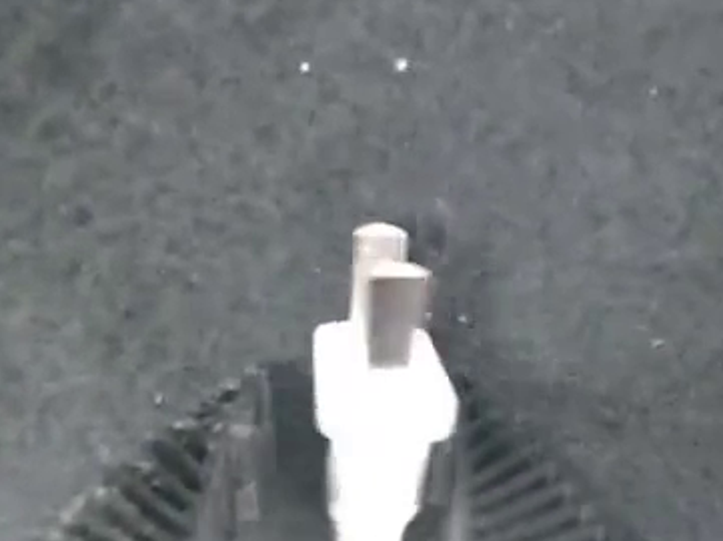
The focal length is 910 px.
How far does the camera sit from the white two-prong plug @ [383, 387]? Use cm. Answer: I'd estimate 10.5cm.
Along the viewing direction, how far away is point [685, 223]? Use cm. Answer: Roughly 11.6cm from the viewpoint.
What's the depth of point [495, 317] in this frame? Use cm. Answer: Approximately 12.0cm.
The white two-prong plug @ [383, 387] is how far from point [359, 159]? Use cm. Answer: Estimated: 2.8cm.
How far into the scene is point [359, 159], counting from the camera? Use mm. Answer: Roughly 112mm.
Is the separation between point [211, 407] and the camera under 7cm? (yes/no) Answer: no
